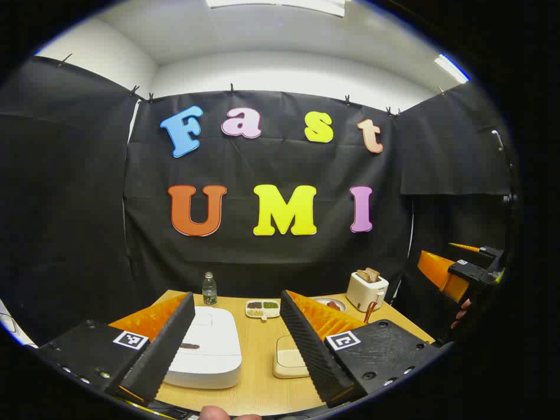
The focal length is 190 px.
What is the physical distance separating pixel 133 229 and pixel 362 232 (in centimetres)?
125.4

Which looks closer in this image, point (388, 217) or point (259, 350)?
point (259, 350)

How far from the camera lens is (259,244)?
92.2cm

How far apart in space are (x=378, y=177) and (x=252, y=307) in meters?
0.997

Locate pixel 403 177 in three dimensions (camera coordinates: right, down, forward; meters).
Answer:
(0.759, -0.215, 0.946)

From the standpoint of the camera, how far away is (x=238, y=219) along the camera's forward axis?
90.9cm

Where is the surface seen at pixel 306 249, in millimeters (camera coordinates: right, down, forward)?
(145, 231, 966)

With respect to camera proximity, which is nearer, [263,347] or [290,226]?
[263,347]

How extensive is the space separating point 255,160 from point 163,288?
94.6 centimetres

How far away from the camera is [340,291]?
968mm

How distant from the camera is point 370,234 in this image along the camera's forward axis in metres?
0.976

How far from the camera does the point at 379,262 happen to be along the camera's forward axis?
0.953 meters

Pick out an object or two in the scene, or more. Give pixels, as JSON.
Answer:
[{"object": "closed rice cooker", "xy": [207, 345]}]

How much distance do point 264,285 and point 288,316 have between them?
88.2 centimetres

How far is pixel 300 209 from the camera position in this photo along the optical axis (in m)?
0.966

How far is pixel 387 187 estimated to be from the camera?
3.184 ft

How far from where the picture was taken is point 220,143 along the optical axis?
897 mm
